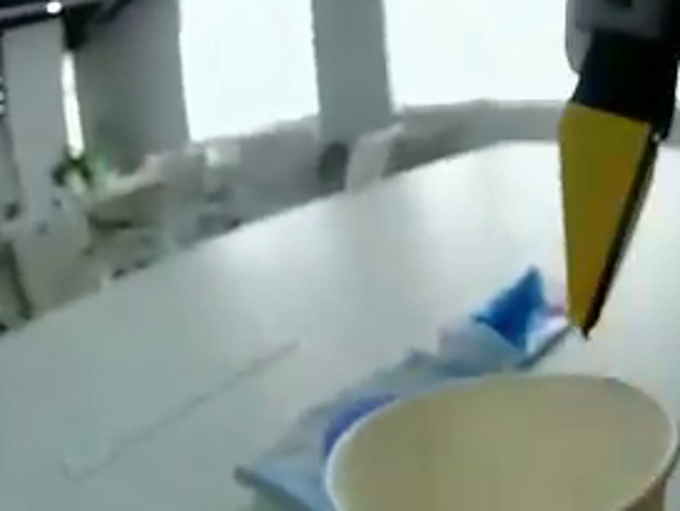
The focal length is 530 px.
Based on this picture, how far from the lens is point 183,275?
0.966 meters

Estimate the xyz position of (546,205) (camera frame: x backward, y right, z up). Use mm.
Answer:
(-1011, 414, 106)

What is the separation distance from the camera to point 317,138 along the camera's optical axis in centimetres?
268.6

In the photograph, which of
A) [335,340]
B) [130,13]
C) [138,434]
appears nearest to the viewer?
[138,434]

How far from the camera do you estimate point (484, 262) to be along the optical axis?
2.431ft

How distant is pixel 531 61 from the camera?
2357mm

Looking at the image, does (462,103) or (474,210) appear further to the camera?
(462,103)

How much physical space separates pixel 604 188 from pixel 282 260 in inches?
33.31

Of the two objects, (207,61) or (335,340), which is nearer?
(335,340)

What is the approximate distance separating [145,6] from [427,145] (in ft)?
12.505

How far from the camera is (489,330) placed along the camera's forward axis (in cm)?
46.3

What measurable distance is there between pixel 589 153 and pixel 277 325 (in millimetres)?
585

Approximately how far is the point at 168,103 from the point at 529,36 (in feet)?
11.733

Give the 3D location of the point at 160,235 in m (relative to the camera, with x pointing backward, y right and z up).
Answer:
(-2.689, -0.959, 0.117)

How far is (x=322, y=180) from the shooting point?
2.726 meters

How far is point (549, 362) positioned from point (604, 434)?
37.7 cm

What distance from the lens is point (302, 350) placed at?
0.577 m

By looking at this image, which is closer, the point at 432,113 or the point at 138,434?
the point at 138,434

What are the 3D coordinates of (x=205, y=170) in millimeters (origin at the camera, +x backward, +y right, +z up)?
(-2890, -772, 470)

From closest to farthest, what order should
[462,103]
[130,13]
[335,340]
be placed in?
[335,340] < [462,103] < [130,13]

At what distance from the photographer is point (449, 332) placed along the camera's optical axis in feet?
1.617

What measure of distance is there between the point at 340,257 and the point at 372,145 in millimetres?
748

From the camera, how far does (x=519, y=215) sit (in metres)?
0.959
